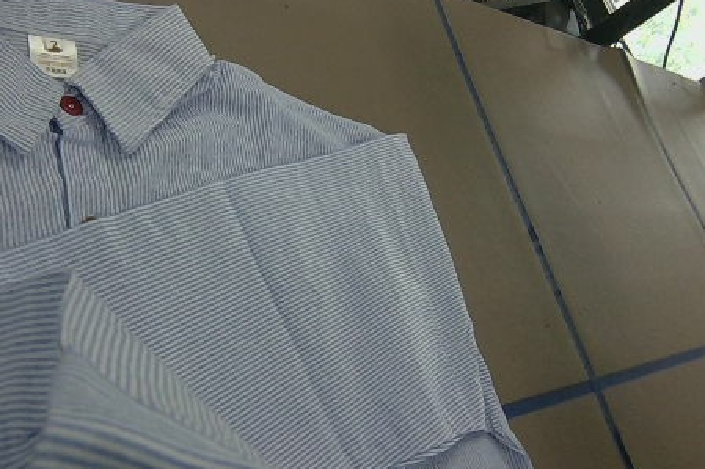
Please work out how wide the white neck label is.
Answer:
Around 1.0 inches, I'd say.
Can you tell how far the white neck label is from the camera?
Answer:
Around 15.3 inches.
